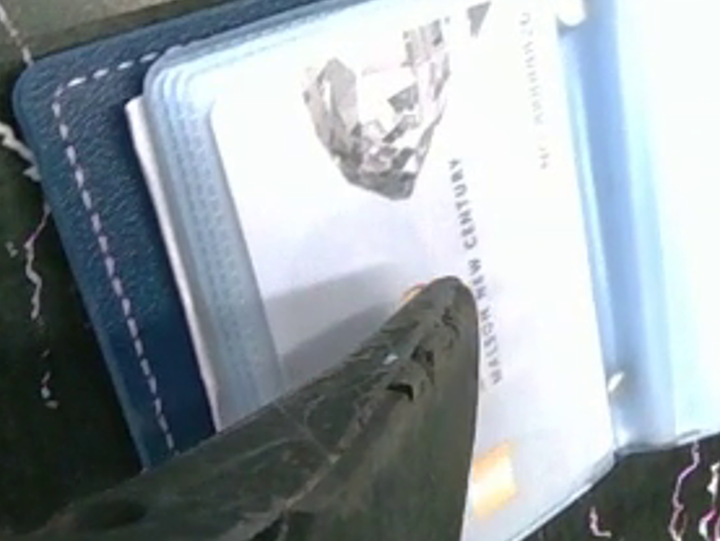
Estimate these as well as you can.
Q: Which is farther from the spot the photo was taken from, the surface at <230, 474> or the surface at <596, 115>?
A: The surface at <596, 115>.
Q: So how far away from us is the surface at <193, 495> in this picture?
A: 8.2 centimeters.
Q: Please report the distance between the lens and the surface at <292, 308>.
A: 15.3 centimeters.
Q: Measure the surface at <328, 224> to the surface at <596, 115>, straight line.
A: 4.8 centimeters.
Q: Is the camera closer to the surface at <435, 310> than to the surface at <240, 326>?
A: Yes.
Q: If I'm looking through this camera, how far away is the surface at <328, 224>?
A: 15.2 centimeters.
